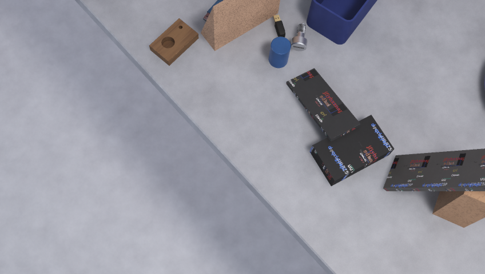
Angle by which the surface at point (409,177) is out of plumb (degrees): 32
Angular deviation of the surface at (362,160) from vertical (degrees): 90
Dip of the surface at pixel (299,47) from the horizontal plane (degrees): 90
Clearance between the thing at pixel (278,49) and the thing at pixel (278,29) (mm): 20
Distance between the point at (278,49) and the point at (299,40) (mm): 46
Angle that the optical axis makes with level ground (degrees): 69
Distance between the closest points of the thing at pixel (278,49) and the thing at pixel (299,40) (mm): 11
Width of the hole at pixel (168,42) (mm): 19
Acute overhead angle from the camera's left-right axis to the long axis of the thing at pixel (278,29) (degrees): 75
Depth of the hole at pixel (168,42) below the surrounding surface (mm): 11
